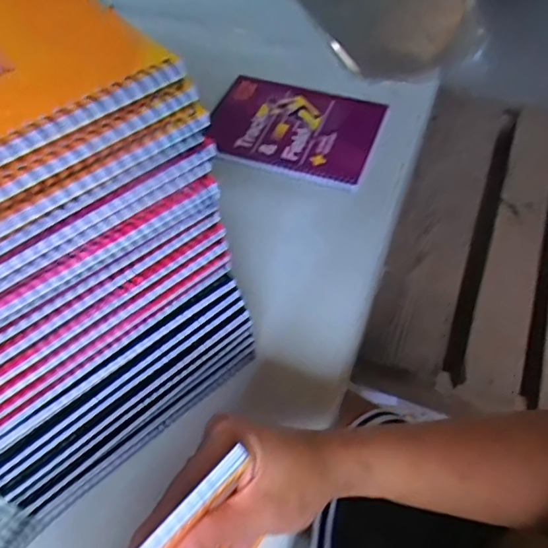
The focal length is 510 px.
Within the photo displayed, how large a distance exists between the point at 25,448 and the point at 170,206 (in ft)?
0.57

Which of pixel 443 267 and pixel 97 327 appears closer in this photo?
pixel 97 327

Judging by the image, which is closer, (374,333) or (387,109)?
(387,109)

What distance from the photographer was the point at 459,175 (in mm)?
1417

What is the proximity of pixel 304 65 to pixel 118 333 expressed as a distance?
535mm

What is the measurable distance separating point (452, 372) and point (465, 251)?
358 millimetres

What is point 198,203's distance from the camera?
271 millimetres

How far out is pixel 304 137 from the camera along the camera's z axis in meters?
0.58

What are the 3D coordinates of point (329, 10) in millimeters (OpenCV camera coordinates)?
(100, -476, 923)

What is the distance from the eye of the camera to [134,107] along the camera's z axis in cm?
21.9

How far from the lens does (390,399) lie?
1.22 meters

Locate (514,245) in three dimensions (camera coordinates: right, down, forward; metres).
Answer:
(0.620, -0.074, 1.316)

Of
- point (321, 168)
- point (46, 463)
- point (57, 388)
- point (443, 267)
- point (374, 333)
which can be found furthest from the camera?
point (443, 267)

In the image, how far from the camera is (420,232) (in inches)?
53.22

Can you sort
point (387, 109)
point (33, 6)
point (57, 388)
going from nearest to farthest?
point (33, 6), point (57, 388), point (387, 109)

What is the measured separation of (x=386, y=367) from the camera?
115.5 cm

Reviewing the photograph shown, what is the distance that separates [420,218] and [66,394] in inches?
47.17

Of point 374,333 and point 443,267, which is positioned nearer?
point 374,333

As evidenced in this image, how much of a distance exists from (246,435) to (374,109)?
46.7cm

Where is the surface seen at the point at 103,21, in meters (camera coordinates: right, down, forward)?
(-0.079, -0.118, 0.238)

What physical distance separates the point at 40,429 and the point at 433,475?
0.774 feet

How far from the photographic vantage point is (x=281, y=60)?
734 mm

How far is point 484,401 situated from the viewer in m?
1.09
